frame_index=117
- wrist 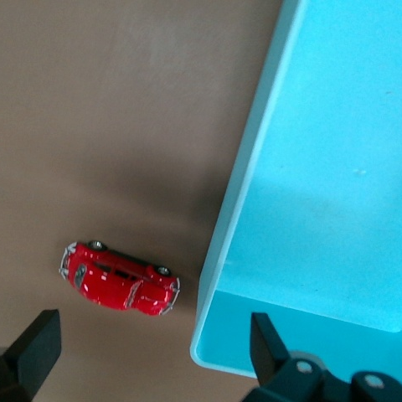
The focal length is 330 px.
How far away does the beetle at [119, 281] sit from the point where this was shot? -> About 292 millimetres.
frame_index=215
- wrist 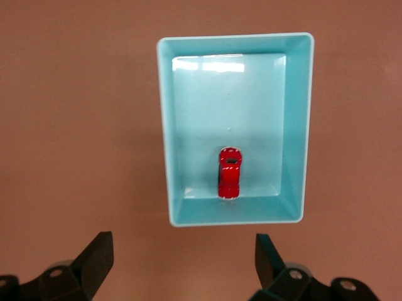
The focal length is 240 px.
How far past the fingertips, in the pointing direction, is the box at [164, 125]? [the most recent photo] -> About 257 millimetres.
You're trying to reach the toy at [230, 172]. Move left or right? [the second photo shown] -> Right.
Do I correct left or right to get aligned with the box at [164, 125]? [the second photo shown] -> Left.
